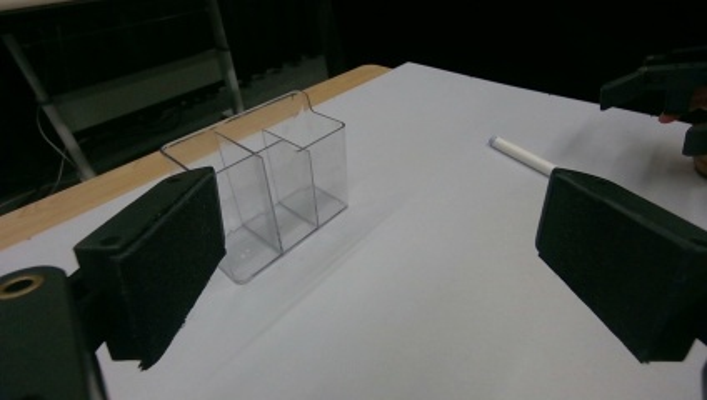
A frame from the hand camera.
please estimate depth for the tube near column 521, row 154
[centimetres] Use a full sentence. The tube near column 521, row 154 sits 39.2 centimetres from the camera.
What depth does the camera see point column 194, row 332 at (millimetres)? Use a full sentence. In camera coordinates, point column 194, row 332 has a depth of 253 millimetres.
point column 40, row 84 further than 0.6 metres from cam yes
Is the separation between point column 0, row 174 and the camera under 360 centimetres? yes
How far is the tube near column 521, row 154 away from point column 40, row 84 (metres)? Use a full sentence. The distance separating the tube near column 521, row 154 and point column 40, row 84 is roughly 1.646 metres.
